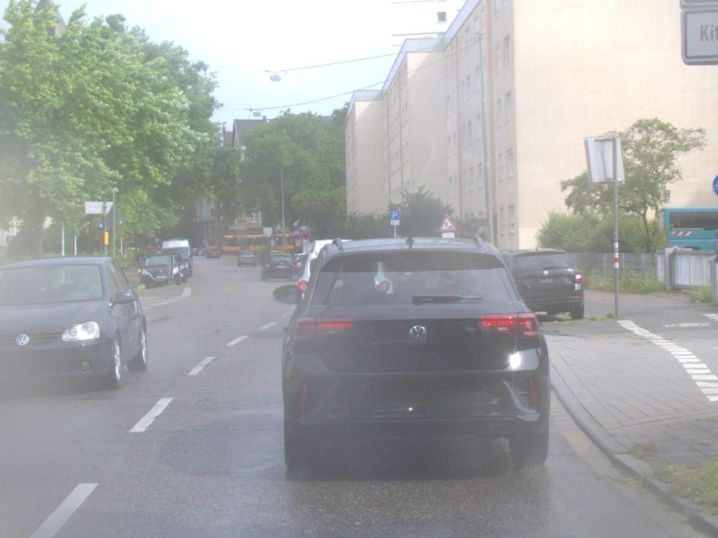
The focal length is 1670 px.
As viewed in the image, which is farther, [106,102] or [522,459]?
[106,102]

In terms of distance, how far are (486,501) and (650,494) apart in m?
1.01

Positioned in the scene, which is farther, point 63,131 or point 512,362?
point 63,131

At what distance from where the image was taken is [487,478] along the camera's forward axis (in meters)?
10.4

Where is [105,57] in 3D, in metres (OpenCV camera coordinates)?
(-9.36, -7.75, 61.52)

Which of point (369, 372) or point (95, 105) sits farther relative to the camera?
point (95, 105)

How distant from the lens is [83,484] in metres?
10.6

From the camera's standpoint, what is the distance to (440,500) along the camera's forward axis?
33.9 feet

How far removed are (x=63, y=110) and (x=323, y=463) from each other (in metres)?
50.7

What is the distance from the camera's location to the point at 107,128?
59634 mm

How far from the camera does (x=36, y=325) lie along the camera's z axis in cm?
1768

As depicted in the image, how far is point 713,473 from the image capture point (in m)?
10.8

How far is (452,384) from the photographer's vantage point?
10398 mm

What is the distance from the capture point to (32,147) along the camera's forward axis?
60805mm

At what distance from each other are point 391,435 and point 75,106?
167ft

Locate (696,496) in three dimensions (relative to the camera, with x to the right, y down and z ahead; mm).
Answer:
(1922, 1288, 9572)

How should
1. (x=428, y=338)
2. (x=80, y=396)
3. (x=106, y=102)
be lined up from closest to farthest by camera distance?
1. (x=428, y=338)
2. (x=80, y=396)
3. (x=106, y=102)

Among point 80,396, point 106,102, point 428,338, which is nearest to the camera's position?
point 428,338

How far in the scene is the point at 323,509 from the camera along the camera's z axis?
10.4 meters

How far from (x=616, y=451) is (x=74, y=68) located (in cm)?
5058

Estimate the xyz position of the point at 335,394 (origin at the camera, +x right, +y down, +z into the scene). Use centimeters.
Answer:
(-15, 78, 1042)

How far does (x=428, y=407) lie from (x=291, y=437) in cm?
87

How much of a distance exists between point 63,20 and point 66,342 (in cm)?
4344
